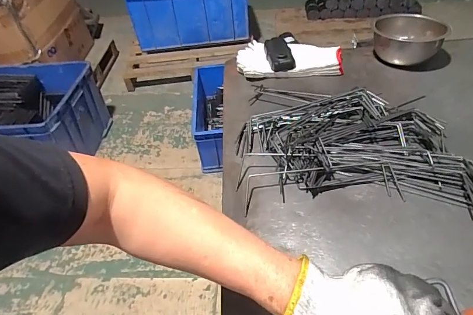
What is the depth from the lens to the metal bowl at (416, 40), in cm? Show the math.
Edges: (373, 33), (449, 33)
Real size across the line of sight ~ 16.4 cm
Size in the image = 449 - 373 = 76 px
Focal length ~ 350 px
Distance from the camera = focal length * real size / size in the image = 350 * 16.4 / 76 = 75.5 cm
